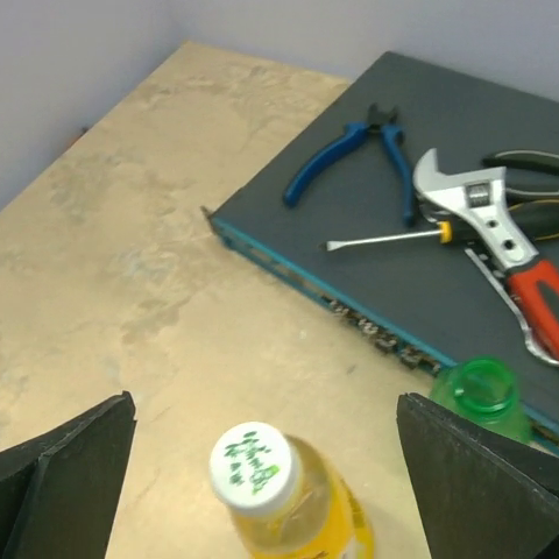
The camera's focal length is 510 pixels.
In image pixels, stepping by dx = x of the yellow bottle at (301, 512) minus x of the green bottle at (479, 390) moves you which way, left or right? left
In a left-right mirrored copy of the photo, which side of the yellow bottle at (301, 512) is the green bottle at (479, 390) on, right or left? left
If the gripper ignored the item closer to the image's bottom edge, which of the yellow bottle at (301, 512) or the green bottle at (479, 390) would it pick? the green bottle
